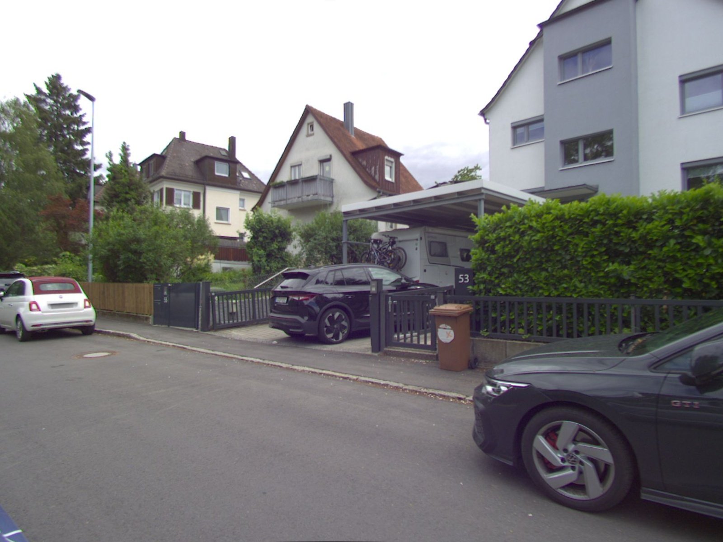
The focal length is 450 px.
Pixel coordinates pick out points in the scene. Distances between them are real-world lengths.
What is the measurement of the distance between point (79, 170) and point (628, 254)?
2149 inches

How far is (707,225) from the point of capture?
5443mm

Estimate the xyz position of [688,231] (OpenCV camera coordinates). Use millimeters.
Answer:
(3825, -445, 5542)

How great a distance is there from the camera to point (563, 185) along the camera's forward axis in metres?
16.6

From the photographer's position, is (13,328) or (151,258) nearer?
(13,328)

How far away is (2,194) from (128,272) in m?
29.7

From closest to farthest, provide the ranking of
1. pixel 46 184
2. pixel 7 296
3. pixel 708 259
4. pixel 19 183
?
1. pixel 708 259
2. pixel 7 296
3. pixel 19 183
4. pixel 46 184

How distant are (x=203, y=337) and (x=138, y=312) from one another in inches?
163

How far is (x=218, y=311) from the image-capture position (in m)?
11.5

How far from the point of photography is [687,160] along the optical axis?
48.5ft

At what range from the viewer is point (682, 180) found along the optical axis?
14.9m

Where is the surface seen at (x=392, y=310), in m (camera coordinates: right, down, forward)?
(0.51, 0.65, 7.77)

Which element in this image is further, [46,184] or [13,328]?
[46,184]

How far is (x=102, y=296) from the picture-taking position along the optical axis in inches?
582

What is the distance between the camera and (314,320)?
8.81 meters

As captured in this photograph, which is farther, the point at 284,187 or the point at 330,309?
the point at 284,187

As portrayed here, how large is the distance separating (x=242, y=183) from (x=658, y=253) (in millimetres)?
35148

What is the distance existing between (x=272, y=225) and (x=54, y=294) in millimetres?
7417

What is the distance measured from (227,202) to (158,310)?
78.6 feet

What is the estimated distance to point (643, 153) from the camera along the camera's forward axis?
51.2ft

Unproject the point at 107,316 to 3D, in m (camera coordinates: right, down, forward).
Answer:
(-8.39, 1.46, 14.41)

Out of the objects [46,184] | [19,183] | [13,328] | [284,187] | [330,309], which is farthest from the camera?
[46,184]

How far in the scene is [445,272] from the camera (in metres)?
14.5
